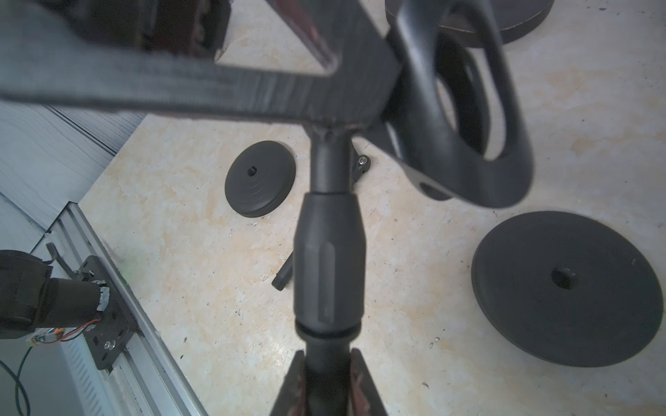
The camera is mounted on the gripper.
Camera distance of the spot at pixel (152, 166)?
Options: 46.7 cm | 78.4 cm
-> 46.7 cm
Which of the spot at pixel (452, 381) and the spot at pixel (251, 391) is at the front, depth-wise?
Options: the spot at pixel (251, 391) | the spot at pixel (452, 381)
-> the spot at pixel (452, 381)
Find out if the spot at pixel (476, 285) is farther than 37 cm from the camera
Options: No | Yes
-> No
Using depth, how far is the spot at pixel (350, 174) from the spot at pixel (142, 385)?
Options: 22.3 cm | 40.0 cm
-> 40.0 cm
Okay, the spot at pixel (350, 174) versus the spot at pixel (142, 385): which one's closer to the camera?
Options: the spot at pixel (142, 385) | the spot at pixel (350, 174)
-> the spot at pixel (350, 174)
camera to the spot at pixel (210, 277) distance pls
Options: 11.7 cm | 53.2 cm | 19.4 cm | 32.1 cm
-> 32.1 cm
